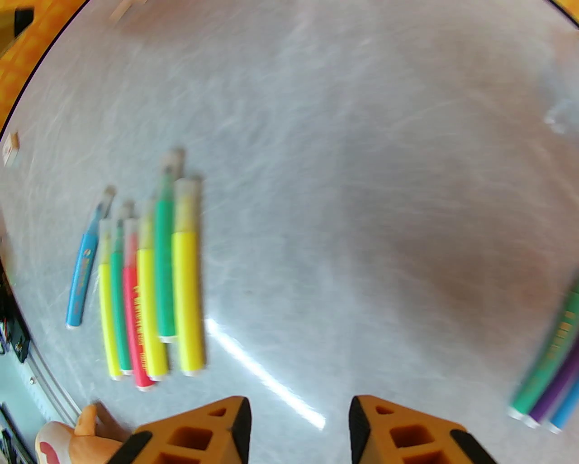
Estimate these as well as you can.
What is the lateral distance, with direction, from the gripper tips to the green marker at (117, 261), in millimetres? It comes to 133 mm left.
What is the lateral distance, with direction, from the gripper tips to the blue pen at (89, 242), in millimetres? It comes to 173 mm left.
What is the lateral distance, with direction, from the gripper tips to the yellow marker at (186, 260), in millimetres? It comes to 71 mm left.
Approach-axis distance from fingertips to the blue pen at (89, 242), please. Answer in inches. 5.3 in along the approach axis.
